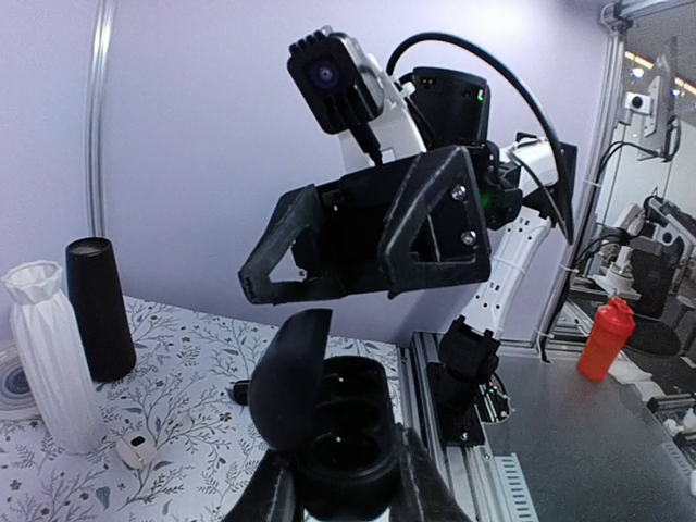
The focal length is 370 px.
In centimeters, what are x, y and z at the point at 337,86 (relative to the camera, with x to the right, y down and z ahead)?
(-0.4, -8.4, 17.1)

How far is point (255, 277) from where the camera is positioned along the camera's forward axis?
150 millimetres

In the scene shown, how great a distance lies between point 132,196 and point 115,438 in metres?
0.508

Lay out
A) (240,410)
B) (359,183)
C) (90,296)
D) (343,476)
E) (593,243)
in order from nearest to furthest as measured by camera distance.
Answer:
(343,476) → (359,183) → (90,296) → (240,410) → (593,243)

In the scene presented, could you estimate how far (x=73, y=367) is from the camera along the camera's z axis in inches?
12.66

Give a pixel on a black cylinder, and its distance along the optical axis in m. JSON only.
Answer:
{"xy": [100, 308], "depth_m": 0.441}

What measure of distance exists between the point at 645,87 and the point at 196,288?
1020mm

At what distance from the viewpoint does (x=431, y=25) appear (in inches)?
21.82

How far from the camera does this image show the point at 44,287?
28.2cm

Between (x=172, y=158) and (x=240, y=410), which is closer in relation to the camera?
(x=240, y=410)

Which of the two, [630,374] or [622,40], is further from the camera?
[630,374]

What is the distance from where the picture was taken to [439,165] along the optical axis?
0.489ft

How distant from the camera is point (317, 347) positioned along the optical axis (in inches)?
3.54

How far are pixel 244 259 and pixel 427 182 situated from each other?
63.4cm

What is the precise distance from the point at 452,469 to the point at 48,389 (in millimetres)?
509

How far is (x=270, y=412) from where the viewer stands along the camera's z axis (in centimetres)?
7.1

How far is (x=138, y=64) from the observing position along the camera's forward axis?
60.1cm

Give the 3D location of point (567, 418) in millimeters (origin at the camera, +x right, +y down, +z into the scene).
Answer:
(392, 285, 532)

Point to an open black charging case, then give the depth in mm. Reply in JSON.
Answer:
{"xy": [348, 435], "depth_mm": 82}
